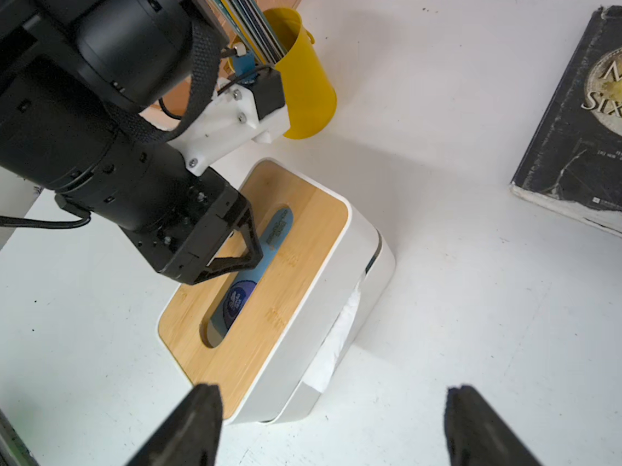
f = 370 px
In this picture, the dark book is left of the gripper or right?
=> Right for the dark book.
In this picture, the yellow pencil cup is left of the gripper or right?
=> Left for the yellow pencil cup.
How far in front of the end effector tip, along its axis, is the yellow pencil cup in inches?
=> 14.7 inches ahead.
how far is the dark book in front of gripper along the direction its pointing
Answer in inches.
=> I'd say 9.6 inches.
